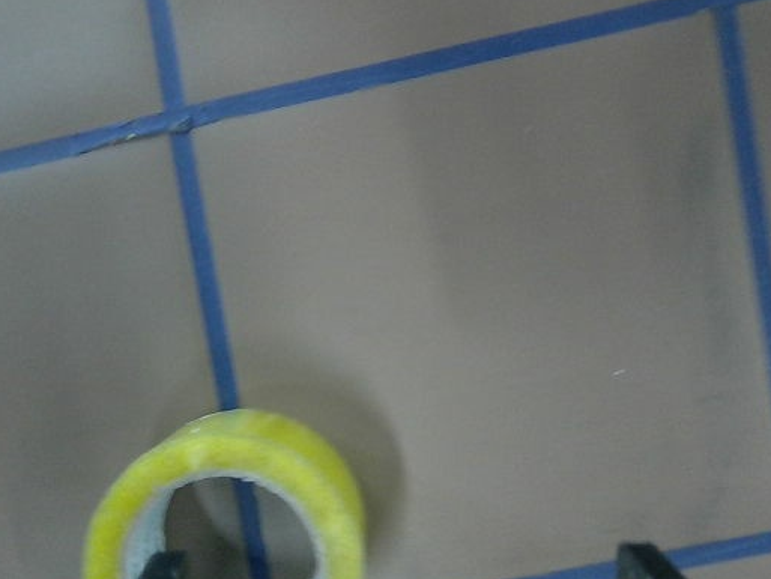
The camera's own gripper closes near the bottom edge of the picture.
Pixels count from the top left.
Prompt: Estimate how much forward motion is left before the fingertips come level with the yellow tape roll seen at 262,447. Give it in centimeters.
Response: about 11.0 cm

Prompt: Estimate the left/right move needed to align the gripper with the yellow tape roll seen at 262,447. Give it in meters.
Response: 0.045 m to the left

